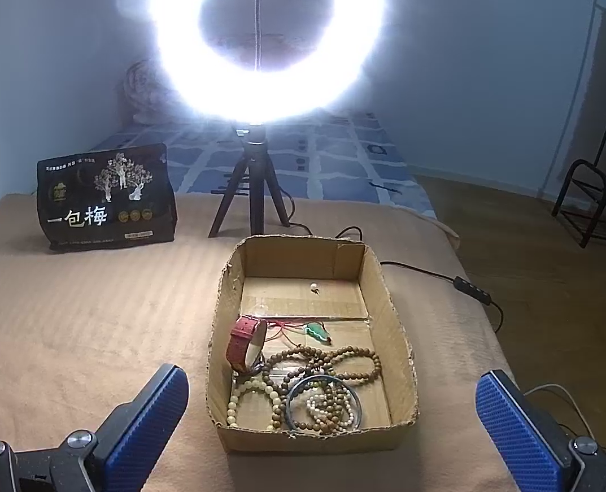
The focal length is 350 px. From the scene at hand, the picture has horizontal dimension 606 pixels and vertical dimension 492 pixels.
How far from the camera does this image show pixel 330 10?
0.329m

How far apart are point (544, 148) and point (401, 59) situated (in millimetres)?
1003

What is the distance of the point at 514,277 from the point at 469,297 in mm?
815

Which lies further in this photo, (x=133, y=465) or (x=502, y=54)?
(x=502, y=54)

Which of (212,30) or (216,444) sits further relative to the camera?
(212,30)

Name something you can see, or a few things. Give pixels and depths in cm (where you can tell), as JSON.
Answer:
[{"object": "metal bangle", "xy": [323, 401]}, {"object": "small tripod", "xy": [257, 194], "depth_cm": 47.3}, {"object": "shallow cardboard box", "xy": [396, 325], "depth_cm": 33.6}, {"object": "black snack bag", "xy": [106, 198], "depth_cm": 48.0}, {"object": "pale bead bracelet", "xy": [254, 395]}, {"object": "cable", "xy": [471, 291]}]

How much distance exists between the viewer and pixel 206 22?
0.370m

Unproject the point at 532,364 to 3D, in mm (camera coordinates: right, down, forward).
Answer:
(635, 323, 772)

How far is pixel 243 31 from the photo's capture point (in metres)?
0.375

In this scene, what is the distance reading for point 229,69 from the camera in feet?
1.302

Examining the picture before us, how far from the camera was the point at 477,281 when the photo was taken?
3.564 ft

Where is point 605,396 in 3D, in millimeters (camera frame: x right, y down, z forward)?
(862, 421, 638)

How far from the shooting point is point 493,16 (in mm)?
1285

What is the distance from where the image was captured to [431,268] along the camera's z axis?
52.8 centimetres

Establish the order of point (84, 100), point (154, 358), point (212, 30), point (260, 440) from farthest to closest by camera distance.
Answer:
point (84, 100) > point (212, 30) > point (154, 358) > point (260, 440)

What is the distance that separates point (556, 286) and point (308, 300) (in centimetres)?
115.3

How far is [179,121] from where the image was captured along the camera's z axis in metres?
1.154

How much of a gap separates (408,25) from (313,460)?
176.9 centimetres
